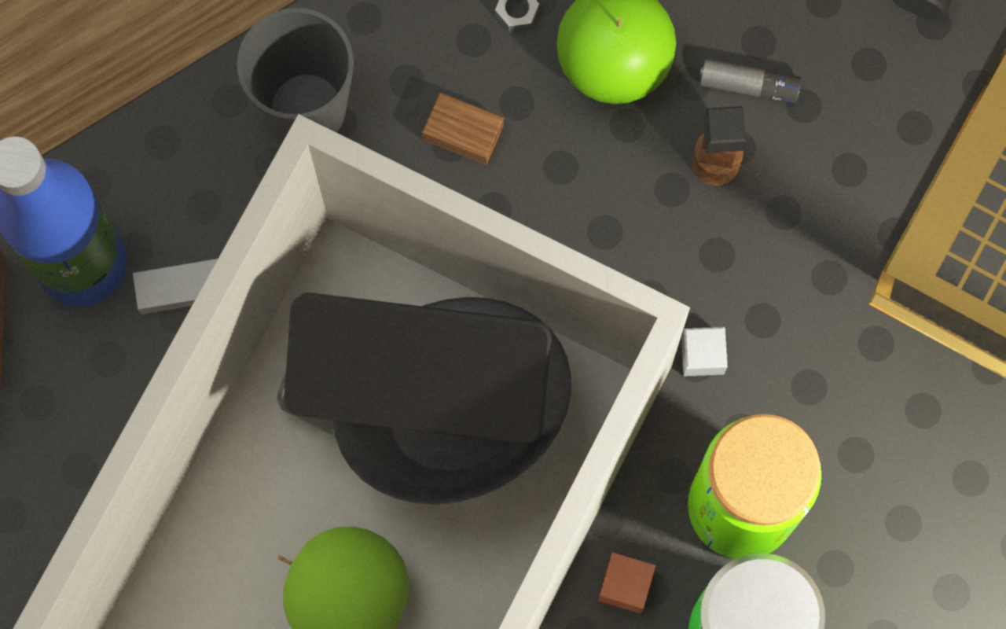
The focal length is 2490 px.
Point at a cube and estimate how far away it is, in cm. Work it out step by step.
Position in the image: (704, 351)
Edges: (703, 328), (705, 374)
Apparent span = √((705 − 703)² + (374 − 328)²) = 46 px
Actual span ≈ 3.0 cm
Distance = focal length × actual span ÷ apparent span = 2490 × 3.0 ÷ 46 = 162.4 cm
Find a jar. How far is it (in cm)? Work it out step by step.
Position in the image: (754, 486)
Edges: (702, 463), (807, 511)
Apparent span = √((807 − 702)² + (511 − 463)²) = 115 px
Actual span ≈ 6.9 cm
Distance = focal length × actual span ÷ apparent span = 2490 × 6.9 ÷ 115 = 149.4 cm
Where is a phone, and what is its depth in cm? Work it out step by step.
Position in the image: (417, 368)
Edges: (287, 352), (546, 384)
Apparent span = √((546 − 287)² + (384 − 352)²) = 261 px
Actual span ≈ 15.8 cm
Distance = focal length × actual span ÷ apparent span = 2490 × 15.8 ÷ 261 = 150.7 cm
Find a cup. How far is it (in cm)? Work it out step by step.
Position in the image: (297, 68)
Edges: (240, 79), (353, 65)
Apparent span = √((353 − 240)² + (79 − 65)²) = 114 px
Actual span ≈ 7.2 cm
Distance = focal length × actual span ÷ apparent span = 2490 × 7.2 ÷ 114 = 157.3 cm
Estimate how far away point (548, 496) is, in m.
1.604
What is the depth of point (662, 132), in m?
1.663
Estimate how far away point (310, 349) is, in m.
1.506
